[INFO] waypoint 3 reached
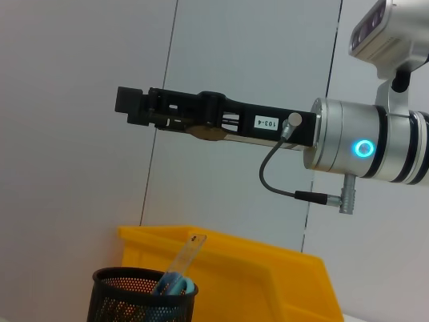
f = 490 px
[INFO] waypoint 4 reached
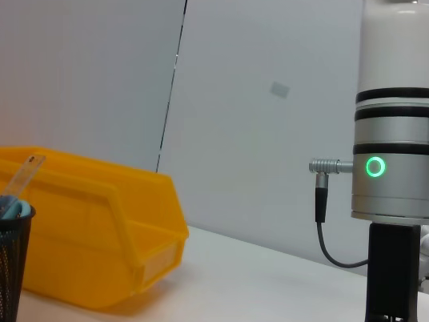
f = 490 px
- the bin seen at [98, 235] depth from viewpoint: 44.3 cm
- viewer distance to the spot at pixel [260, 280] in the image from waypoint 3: 44.3 cm
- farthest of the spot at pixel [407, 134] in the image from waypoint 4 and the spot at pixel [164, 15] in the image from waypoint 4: the spot at pixel [164, 15] in the image from waypoint 4
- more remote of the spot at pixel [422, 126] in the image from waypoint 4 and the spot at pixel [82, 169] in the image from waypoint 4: the spot at pixel [82, 169] in the image from waypoint 4
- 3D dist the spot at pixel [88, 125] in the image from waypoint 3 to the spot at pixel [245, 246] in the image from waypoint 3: 23.9 cm
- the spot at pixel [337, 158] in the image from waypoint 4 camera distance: 80.5 cm
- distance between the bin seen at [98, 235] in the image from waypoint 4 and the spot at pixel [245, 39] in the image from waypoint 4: 51.9 cm
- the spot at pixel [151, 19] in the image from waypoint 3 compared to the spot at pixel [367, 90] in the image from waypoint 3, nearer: the spot at pixel [151, 19] in the image from waypoint 3
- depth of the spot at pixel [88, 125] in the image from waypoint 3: 50.6 cm
